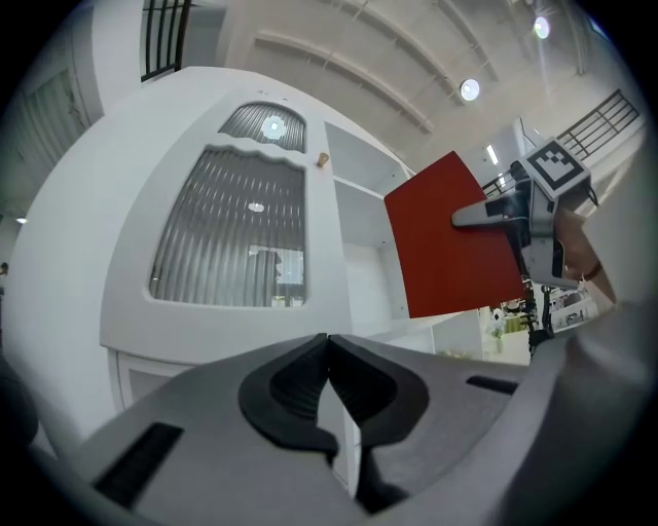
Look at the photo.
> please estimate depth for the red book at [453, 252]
about 7.5 inches
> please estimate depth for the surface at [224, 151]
about 7.9 inches
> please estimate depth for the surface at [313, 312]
about 6.9 inches
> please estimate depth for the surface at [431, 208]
about 8.5 inches
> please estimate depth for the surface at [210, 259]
about 6.0 inches
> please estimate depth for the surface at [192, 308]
about 4.7 inches
